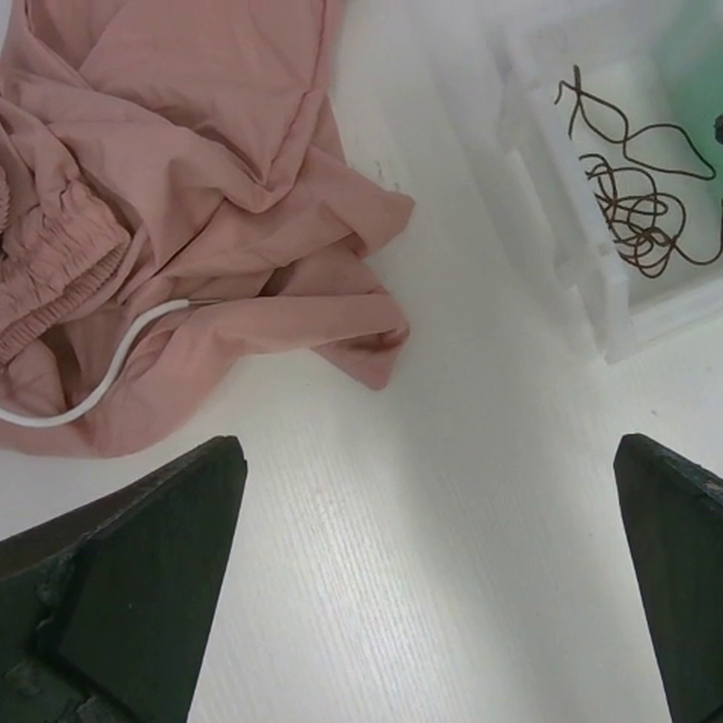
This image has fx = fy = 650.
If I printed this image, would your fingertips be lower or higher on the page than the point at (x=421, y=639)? In the image, the fingertips appear higher than the point at (x=421, y=639).
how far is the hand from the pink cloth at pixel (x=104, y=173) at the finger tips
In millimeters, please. Something like 245 millimetres.
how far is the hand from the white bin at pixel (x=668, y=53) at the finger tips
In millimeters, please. Something like 339 millimetres.
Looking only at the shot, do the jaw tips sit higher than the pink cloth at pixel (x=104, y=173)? No.
